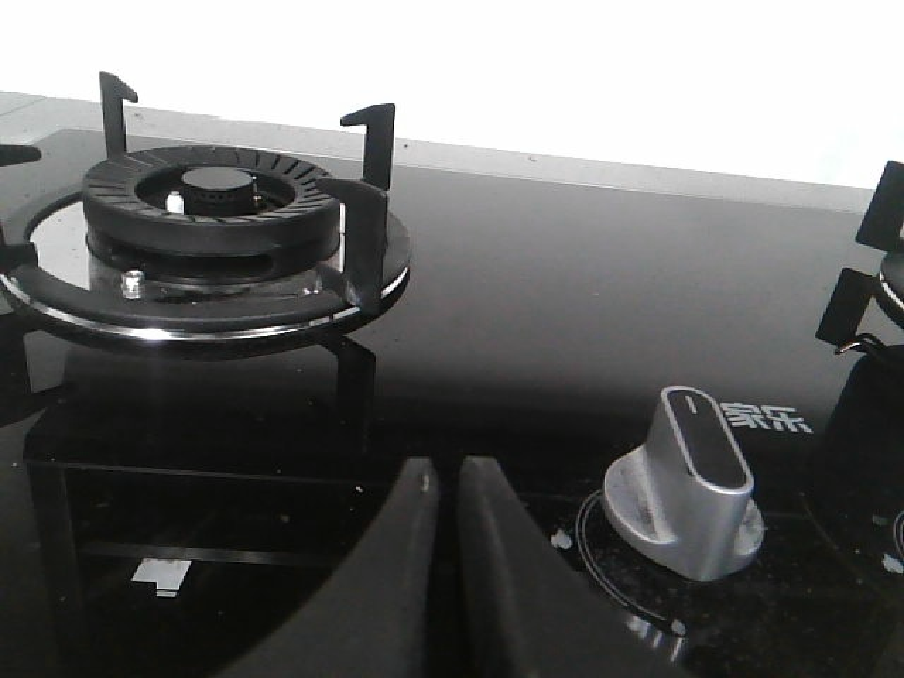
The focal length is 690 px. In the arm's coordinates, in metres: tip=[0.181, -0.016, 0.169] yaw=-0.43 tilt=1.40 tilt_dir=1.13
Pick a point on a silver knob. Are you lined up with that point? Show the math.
Silver knob: pixel (675, 495)
Where the gripper would land if lowered vertically: below the picture
Error right in the picture: about 0.061 m
Error up in the picture: about 0.043 m
Picture right, in the arm's axes = (cos(yaw), sin(yaw)) = (cos(-0.43), sin(-0.43)) = (0.909, -0.417)
Picture up, in the arm's axes = (-sin(yaw), cos(yaw)) = (0.417, 0.909)
Move = error right * picture right + error up * picture up = 0.061 * (0.909, -0.417) + 0.043 * (0.417, 0.909) = (0.073, 0.014) m
New position = tip + move = (0.181, -0.016) + (0.073, 0.014) = (0.254, -0.002) m
Distance to move = sqrt(0.073^2 + 0.014^2) = 0.074 m
Lined up (within 0.02 m)? 0.074 >= 0.02, so no
